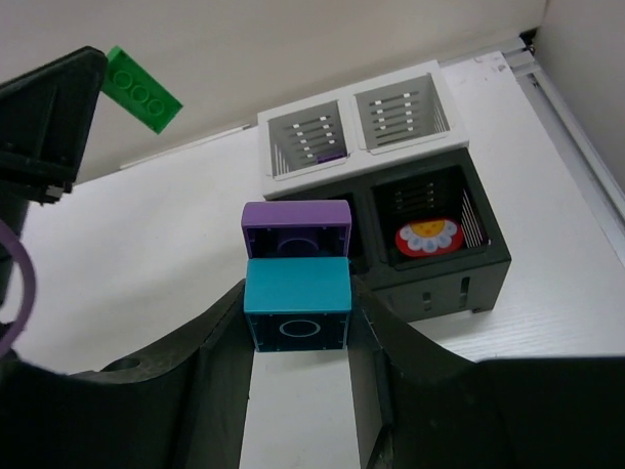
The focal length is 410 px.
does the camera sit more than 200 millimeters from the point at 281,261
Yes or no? no
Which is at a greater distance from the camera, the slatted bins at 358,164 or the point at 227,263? point at 227,263
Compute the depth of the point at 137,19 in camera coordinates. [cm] 47.2
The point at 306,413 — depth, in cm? 40.1
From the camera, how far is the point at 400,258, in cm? 39.6
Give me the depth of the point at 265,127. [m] 0.409
